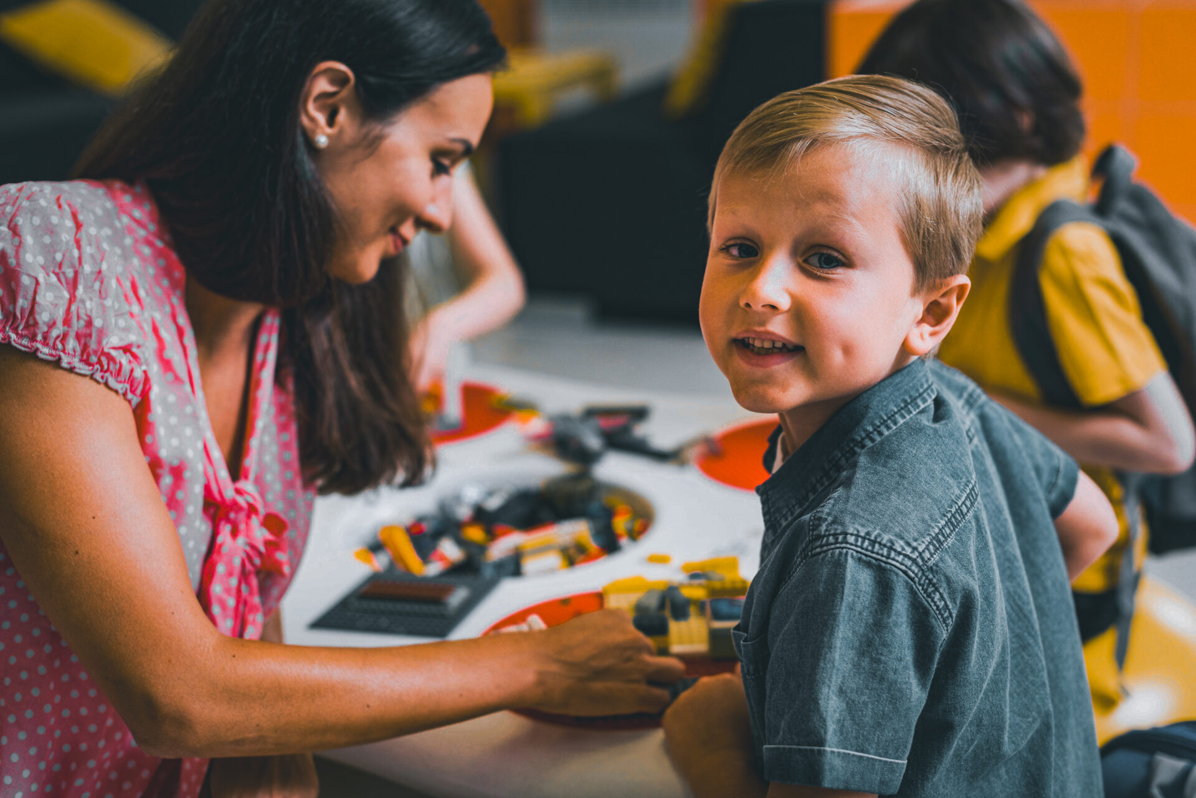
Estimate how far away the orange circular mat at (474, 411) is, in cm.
166.6
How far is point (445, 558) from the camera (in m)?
1.26
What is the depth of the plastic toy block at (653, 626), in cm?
94.9
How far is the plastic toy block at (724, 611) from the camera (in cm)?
96.6
